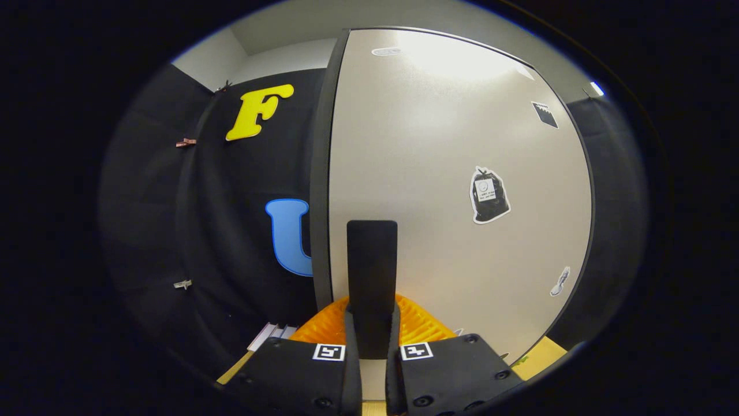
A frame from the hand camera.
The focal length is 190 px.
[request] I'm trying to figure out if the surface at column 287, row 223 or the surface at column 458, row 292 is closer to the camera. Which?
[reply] The surface at column 458, row 292.
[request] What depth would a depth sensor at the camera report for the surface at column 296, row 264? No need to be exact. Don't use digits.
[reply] Five hundred forty-five millimetres.
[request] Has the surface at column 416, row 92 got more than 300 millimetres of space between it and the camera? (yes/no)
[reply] No.
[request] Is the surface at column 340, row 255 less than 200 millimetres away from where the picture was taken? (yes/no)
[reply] Yes.
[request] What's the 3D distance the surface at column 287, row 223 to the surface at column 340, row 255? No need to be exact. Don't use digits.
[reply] Four hundred seventy millimetres.
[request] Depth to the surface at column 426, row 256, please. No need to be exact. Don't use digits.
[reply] One hundred forty-three millimetres.
